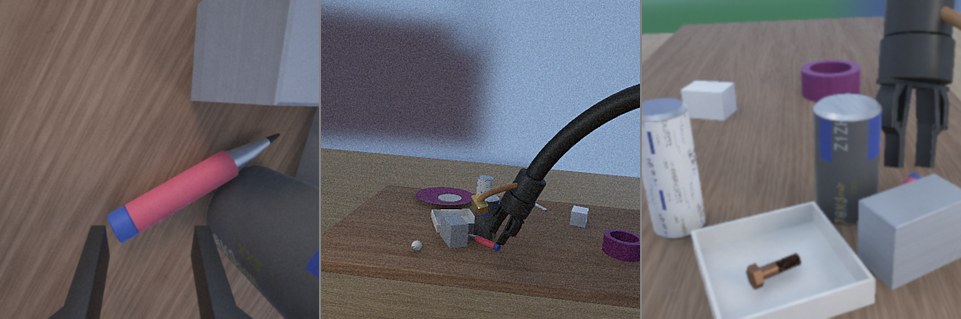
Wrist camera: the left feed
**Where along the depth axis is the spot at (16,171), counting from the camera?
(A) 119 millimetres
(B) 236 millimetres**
(A) 119 millimetres

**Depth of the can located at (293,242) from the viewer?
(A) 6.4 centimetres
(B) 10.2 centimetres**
(B) 10.2 centimetres

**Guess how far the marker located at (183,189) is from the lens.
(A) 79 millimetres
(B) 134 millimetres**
(B) 134 millimetres

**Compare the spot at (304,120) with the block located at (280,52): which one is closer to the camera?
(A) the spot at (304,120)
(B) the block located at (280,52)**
(B) the block located at (280,52)

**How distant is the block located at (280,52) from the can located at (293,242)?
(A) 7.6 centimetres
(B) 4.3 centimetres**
(A) 7.6 centimetres

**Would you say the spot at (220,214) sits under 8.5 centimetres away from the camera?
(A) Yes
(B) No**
(B) No

